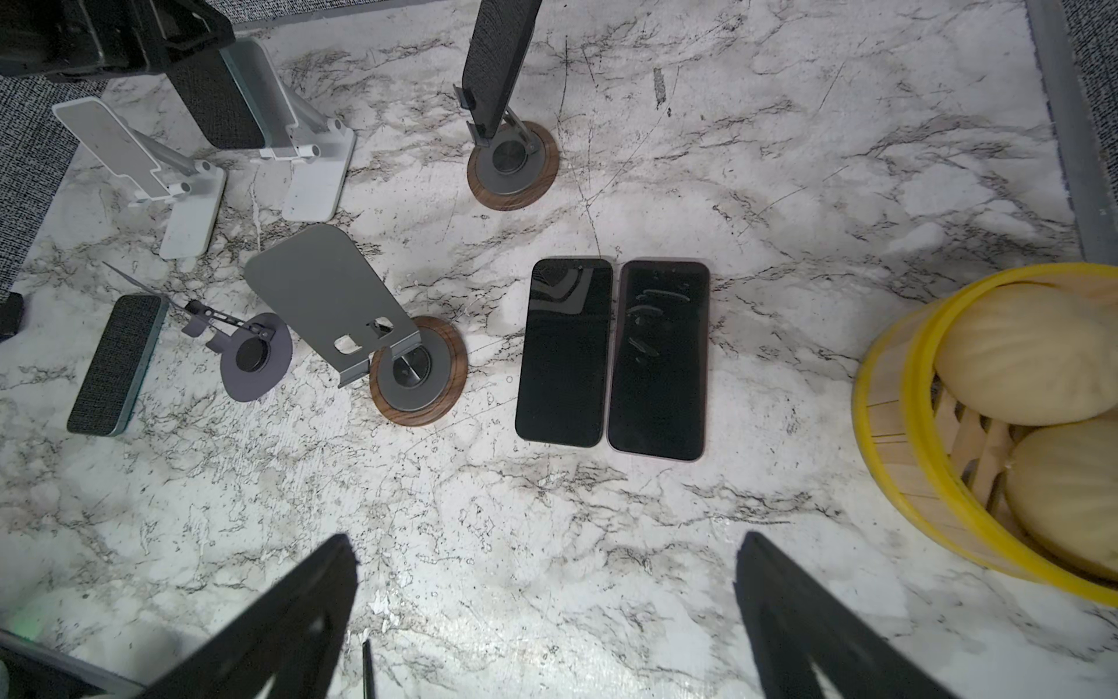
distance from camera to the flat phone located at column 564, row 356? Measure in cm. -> 32.8
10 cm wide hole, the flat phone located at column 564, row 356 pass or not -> yes
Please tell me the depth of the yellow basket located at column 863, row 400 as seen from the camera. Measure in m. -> 0.265
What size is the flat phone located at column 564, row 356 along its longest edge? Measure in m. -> 0.149
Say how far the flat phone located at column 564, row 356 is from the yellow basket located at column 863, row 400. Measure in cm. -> 21.1
